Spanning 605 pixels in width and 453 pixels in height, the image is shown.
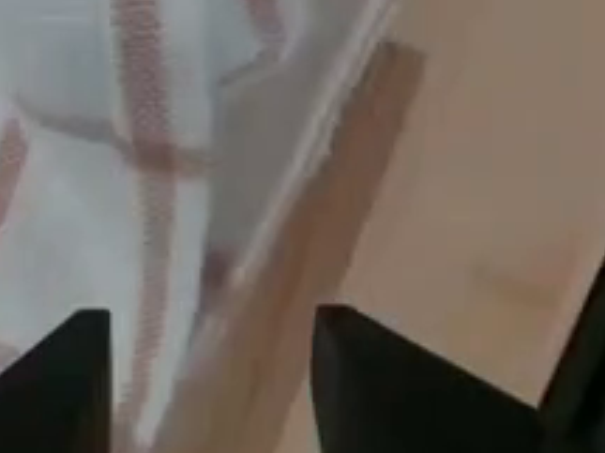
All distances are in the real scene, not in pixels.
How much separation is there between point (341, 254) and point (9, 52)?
0.08 metres

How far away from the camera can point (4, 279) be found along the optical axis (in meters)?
0.17

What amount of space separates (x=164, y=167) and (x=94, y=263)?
27 millimetres

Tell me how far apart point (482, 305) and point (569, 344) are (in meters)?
0.02

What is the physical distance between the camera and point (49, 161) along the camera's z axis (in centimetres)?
16.7

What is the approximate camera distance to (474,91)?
19.3 cm

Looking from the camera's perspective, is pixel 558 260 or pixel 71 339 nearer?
pixel 71 339

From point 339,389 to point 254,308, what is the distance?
95 mm

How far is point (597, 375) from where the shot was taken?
0.22 metres

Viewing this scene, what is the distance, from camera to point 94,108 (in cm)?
15.5

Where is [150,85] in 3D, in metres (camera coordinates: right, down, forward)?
(-0.026, -0.024, 0.152)

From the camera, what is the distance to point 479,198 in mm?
199

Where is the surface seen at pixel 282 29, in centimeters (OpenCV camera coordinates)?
(-0.4, -3.8, 17.8)

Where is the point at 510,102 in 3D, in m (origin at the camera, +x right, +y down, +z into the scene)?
(0.041, -0.025, 0.195)

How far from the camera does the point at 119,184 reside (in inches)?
6.53

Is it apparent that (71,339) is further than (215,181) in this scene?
No

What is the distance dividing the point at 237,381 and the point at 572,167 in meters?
0.08

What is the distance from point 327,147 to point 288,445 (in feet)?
0.21

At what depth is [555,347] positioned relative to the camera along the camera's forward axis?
212 mm

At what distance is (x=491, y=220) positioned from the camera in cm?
20.1
